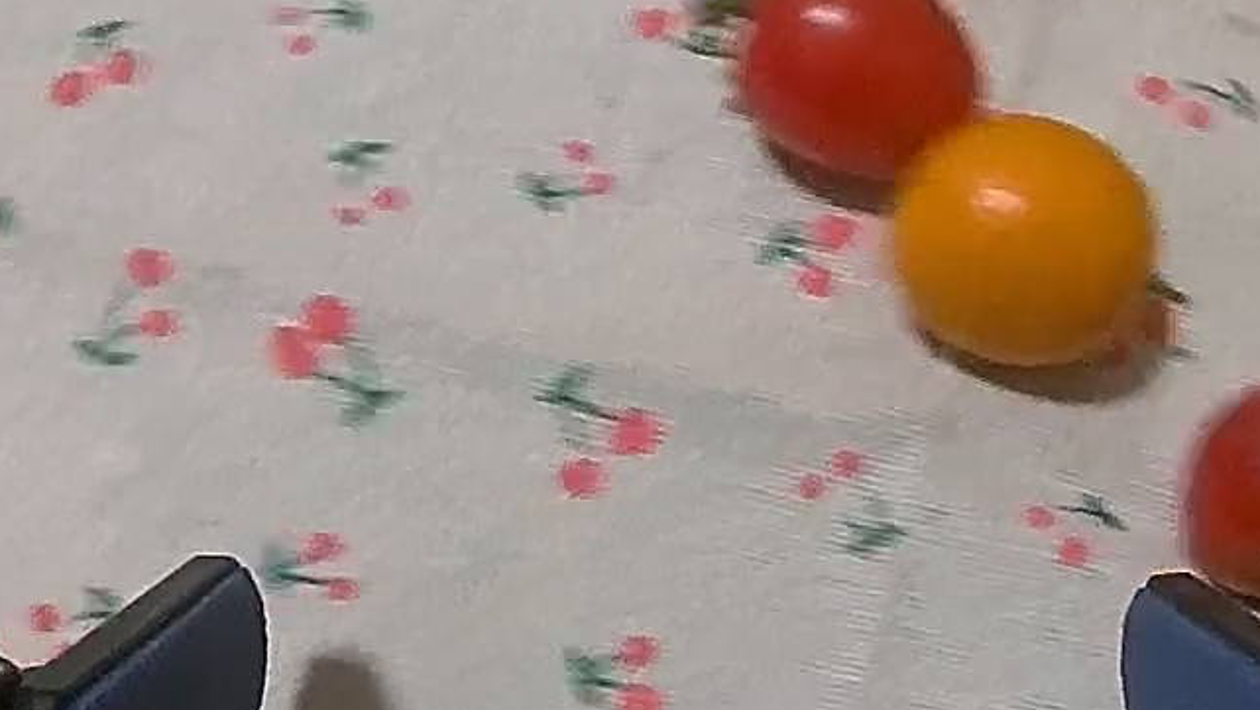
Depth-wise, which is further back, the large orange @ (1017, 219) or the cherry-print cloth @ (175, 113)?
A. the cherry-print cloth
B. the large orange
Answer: A.
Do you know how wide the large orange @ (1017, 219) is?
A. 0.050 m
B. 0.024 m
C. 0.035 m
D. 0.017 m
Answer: C.
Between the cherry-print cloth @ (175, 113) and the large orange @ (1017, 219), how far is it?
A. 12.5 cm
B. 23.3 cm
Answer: A.
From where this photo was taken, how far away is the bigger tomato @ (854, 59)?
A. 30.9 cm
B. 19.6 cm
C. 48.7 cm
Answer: B.
